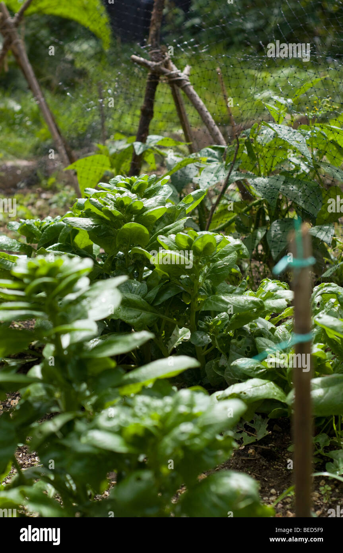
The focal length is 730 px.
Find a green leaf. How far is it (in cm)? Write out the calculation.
Location: (224, 497)
Edge pixels: (180, 498), (270, 507)
Span in pixels = sqrt((270 - 180)**2 + (507 - 498)**2) = 90 px
True span ~ 10.3 cm
Depth = focal length * true span / span in pixels = 730 * 10.3 / 90 = 83.5 cm
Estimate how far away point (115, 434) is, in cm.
85.0
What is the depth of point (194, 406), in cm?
86.9
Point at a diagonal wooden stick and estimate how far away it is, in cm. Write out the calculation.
Location: (188, 92)
Edge pixels: (134, 55), (226, 145)
Span in pixels = sqrt((226 - 134)**2 + (145 - 55)**2) = 129 px
True span ~ 35.0 cm
Depth = focal length * true span / span in pixels = 730 * 35.0 / 129 = 198.1 cm
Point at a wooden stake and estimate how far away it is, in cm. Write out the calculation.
Location: (303, 379)
Edge pixels: (303, 224), (303, 516)
Span in pixels = 516 - 224 = 292 px
True span ~ 34.1 cm
Depth = focal length * true span / span in pixels = 730 * 34.1 / 292 = 85.2 cm
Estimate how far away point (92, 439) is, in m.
0.826
